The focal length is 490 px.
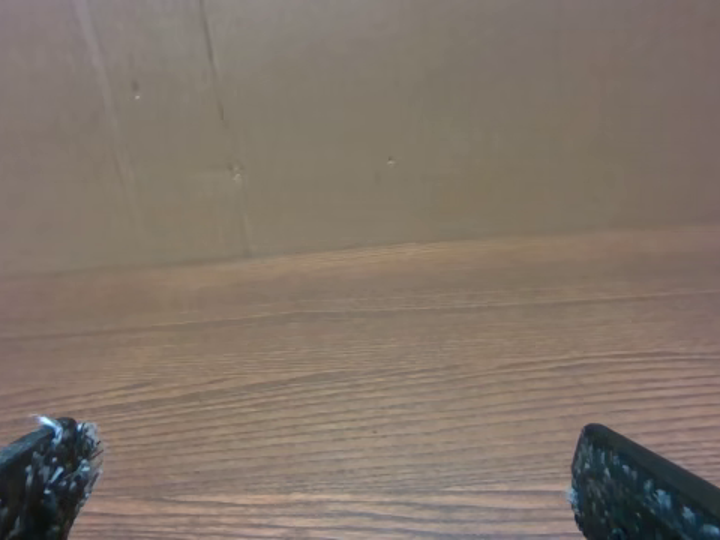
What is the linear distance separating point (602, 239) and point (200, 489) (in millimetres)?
508

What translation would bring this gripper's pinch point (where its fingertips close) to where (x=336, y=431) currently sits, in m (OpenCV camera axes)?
(-0.012, 0.080, 0.250)

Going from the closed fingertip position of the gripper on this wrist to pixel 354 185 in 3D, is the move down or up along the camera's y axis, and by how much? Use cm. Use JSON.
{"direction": "up", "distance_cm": 13.8}

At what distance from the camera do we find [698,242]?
553 mm

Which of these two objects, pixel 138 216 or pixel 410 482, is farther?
pixel 138 216

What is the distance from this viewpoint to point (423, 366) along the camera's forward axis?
402 mm

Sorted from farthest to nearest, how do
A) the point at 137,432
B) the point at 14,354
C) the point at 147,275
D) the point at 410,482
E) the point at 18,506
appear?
1. the point at 147,275
2. the point at 14,354
3. the point at 137,432
4. the point at 410,482
5. the point at 18,506

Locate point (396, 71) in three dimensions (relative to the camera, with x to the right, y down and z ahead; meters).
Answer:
(0.040, -0.220, 0.540)

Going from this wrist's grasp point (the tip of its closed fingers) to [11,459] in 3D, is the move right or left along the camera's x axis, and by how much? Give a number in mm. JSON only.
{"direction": "left", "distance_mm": 49}

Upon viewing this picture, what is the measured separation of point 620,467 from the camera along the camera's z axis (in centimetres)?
8.1

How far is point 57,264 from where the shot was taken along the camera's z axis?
65.6 cm

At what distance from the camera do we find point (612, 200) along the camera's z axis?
599mm

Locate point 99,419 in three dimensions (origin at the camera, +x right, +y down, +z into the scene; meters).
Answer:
(-0.208, 0.119, 0.379)

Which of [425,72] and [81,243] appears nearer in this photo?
[425,72]

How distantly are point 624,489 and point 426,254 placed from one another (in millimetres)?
518

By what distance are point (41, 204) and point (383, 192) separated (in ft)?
1.47

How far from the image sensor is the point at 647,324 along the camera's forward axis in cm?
42.3

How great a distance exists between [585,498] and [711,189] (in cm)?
63.7

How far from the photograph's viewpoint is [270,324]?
484 mm

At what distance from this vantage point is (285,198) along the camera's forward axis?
60.7 cm

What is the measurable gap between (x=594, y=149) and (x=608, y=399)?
335 millimetres

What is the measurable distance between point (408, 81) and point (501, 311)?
0.897 ft

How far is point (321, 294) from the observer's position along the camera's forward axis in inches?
20.82

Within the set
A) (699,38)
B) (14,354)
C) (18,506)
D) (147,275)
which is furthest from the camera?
(147,275)

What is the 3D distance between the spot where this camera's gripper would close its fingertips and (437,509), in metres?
0.22

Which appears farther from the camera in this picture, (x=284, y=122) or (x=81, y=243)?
(x=81, y=243)

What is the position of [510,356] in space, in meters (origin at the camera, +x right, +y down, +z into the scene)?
(0.122, 0.070, 0.402)
